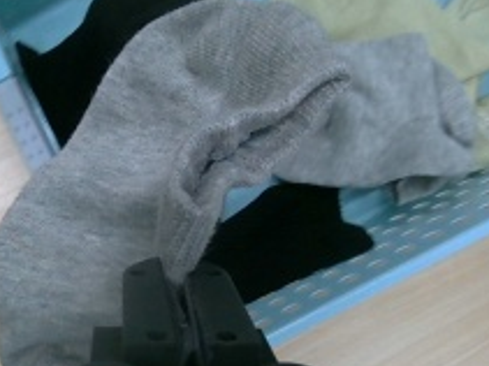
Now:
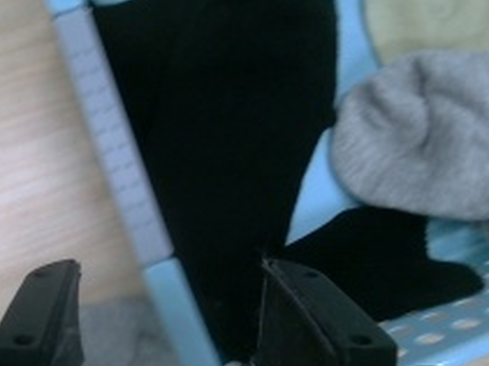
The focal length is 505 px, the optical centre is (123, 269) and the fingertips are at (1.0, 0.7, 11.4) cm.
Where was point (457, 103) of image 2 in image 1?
[349, 88]
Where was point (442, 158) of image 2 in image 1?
[341, 137]
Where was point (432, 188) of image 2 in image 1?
[334, 164]
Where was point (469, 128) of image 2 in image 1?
[359, 110]
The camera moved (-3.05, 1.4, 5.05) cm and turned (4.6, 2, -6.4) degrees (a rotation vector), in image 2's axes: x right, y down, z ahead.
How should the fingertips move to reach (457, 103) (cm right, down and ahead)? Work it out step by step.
In image 1: (349, 88)
Lens distortion: small
Corrected for the turn = (349, 88) rotated by (-4.6, -2, 6.4) degrees = (339, 159)
Disparity in x = 339 - 457 = -118 px
Pixels from centre = 339 - 123 = 216 px
Depth = (focal length * move right - pixels from centre * move ahead) / disparity = (505 * (-3.05) - 216 * 5.05) / (-118) = (-1540.25 - 1090.8) / (-118) = -2631.05 / (-118) = 22.3 cm
Right of the camera ~ 14.9 cm
Down from the camera ~ -7.4 cm
Offset = (right, down, depth) - fingertips = (14.9, -7.4, 22.3) - (1.0, 0.7, 11.4) = (13.9, -8.1, 10.9) cm
If I closed now, would that point be between the fingertips? no
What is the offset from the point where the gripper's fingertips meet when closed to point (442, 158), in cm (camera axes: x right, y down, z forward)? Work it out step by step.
In image 1: (341, 137)
Lens distortion: small
Corrected for the turn = (341, 137) rotated by (-4.6, -2, 6.4) degrees = (328, 204)
Disparity in x = 328 - 442 = -114 px
Pixels from centre = 328 - 123 = 205 px
Depth = (focal length * move right - pixels from centre * move ahead) / disparity = (505 * (-3.05) - 205 * 5.05) / (-114) = (-1540.25 - 1035.25) / (-114) = -2575.5 / (-114) = 22.6 cm
Right of the camera = (x - centre x) * depth / focal length = (442 - 123) * 22.6 / 505 = 14.3 cm
Down from the camera = (y - centre y) * depth / focal length = (158 - 269) * 22.6 / 505 = -5.0 cm
Offset = (right, down, depth) - fingertips = (14.3, -5.0, 22.6) - (1.0, 0.7, 11.4) = (13.3, -5.7, 11.2) cm
If I closed now, would that point be between the fingertips? no
